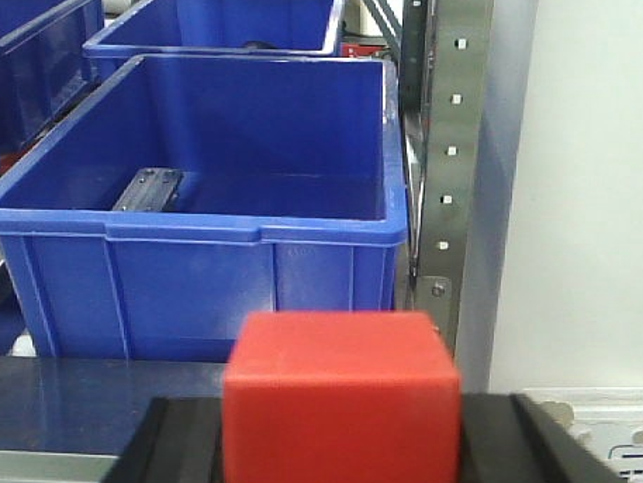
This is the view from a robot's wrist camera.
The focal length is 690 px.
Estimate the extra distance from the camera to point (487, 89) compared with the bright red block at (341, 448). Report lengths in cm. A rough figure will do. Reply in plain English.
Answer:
About 72 centimetres.
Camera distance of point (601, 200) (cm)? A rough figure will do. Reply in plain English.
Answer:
It's about 73 centimetres away.
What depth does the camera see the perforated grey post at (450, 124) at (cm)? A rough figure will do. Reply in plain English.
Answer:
Somewhere near 64 centimetres.
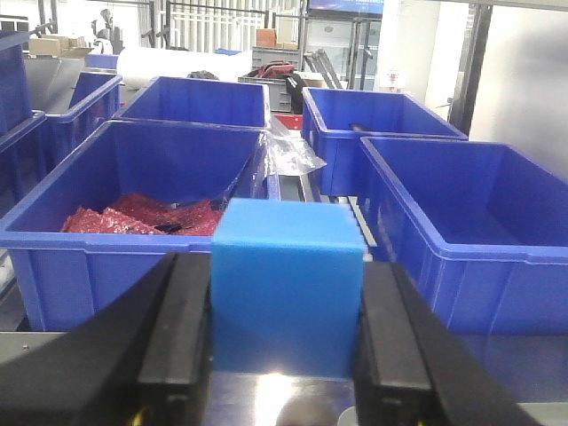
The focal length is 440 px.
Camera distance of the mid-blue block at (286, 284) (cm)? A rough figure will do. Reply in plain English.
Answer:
It's about 10 centimetres away.
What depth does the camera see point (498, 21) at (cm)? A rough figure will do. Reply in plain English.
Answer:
Somewhere near 124 centimetres.
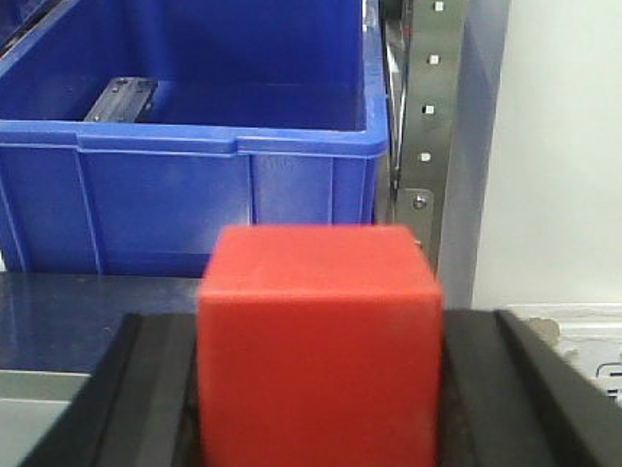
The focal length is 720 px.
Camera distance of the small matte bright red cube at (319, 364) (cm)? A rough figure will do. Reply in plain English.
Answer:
It's about 10 centimetres away.
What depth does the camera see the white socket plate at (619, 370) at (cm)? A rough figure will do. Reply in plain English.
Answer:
Somewhere near 85 centimetres.
